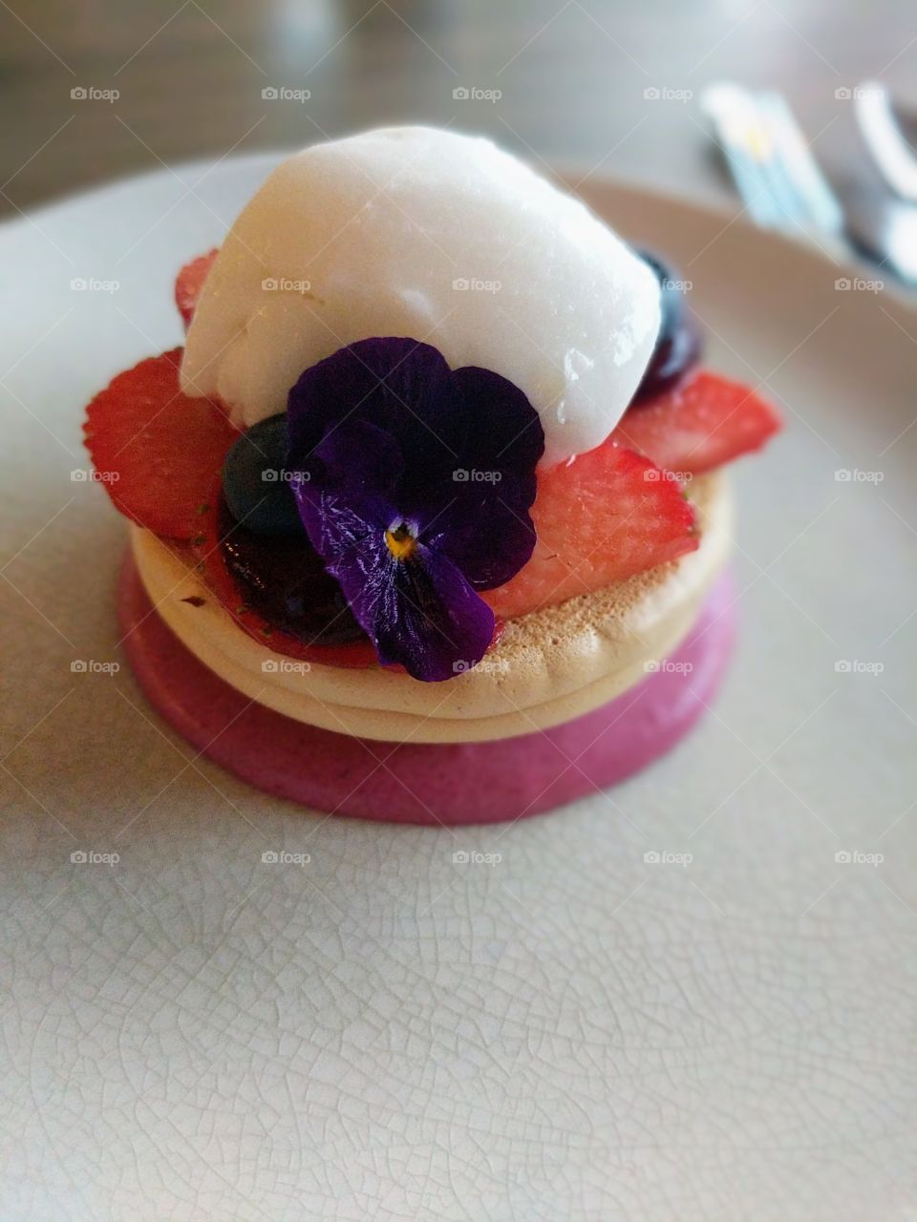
> From the camera's point of view, is the beige meringue layer at <488, 693> more than 50 cm away?
No
> Camera-to-white ice cream scoop at <424, 282> range?
~18.1 cm
> Of the point at <572, 282> and the point at <686, 814>, which is a longer way from the camera?
The point at <686, 814>
> How far away does the point at <238, 814> sit from the point where this was shot?
~20.0 cm
> How much distance lies between the white ice cream scoop at <424, 282> and the strawberry slice at <597, 528>, point to point?
~3.7 cm
